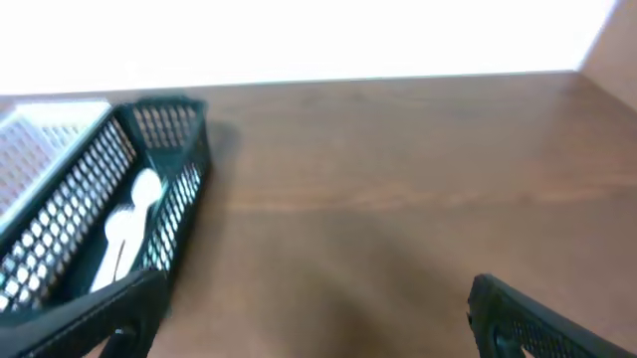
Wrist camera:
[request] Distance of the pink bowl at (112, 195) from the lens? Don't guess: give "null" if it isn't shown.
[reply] null
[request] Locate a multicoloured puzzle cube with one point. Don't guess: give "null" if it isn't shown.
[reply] null
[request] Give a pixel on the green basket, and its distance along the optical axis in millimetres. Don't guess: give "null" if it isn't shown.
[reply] (184, 170), 351 millimeters
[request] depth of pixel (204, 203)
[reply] 404 millimeters.
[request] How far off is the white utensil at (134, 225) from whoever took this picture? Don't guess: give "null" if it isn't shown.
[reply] 369 millimeters.
